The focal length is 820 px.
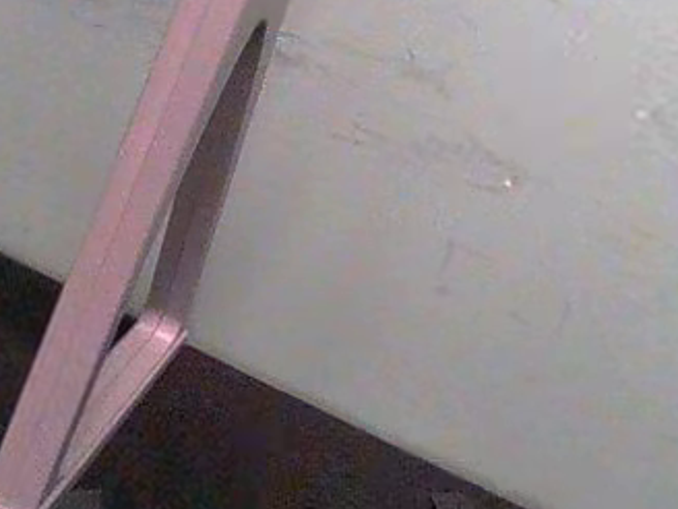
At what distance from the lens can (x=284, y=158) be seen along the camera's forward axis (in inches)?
15.91

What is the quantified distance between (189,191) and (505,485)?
0.756ft

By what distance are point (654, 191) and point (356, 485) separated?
191 millimetres

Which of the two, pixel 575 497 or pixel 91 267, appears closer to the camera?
pixel 91 267

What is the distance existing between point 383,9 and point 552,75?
80mm

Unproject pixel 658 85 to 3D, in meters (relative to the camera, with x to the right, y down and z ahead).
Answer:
(0.136, -0.072, 0.370)

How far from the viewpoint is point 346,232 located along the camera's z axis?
1.354ft

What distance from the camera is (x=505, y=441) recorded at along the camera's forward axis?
1.433 ft

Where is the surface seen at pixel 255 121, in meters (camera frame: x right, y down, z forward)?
(-0.042, -0.066, 0.399)

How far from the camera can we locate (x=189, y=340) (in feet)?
1.459

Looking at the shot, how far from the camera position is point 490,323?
1.368 ft

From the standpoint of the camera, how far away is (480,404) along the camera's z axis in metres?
0.432

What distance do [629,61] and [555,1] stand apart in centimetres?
4.1

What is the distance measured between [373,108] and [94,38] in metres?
0.145

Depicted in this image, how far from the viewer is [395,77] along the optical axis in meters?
0.384

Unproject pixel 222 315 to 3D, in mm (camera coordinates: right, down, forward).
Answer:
(-64, 33, 437)

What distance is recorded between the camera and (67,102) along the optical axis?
41.3 cm

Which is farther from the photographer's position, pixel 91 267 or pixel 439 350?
pixel 439 350

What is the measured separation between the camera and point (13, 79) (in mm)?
413

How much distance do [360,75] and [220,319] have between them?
0.149 meters
